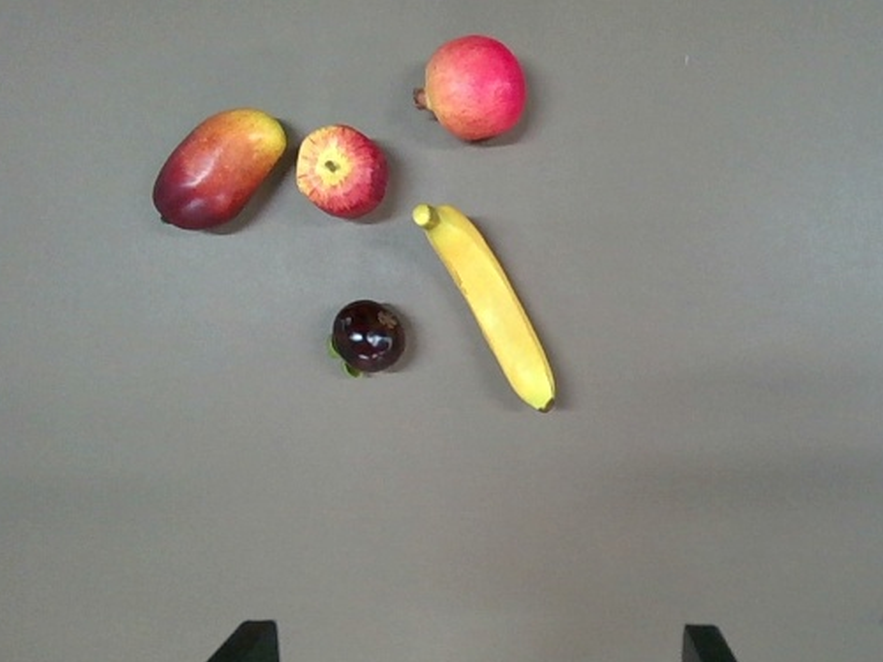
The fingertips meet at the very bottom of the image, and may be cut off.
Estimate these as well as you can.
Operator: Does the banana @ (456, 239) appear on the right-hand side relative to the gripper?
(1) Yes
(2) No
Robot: (2)
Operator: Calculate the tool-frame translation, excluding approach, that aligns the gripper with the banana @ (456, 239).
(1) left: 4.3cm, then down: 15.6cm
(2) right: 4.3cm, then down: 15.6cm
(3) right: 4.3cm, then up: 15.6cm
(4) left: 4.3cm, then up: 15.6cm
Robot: (4)
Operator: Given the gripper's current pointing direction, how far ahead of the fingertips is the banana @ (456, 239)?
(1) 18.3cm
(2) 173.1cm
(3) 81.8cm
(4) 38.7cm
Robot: (4)
